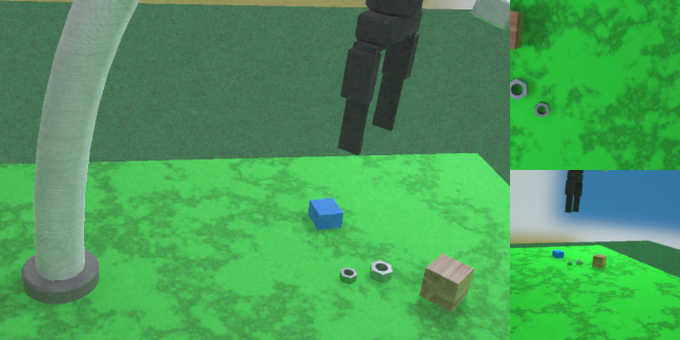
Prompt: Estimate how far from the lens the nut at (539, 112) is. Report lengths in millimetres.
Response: About 365 mm

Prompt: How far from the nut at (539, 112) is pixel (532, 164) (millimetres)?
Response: About 84 mm

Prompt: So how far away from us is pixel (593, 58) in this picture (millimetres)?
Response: About 364 mm

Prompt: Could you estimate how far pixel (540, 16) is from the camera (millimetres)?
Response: About 345 mm

